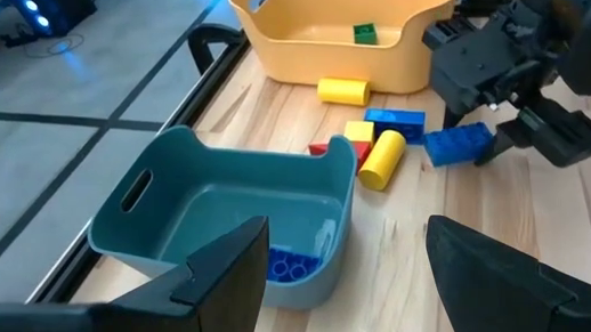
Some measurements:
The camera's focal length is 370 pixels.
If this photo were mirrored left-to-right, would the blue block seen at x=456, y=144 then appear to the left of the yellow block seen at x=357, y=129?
yes
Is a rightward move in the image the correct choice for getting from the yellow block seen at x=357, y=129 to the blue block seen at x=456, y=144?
yes
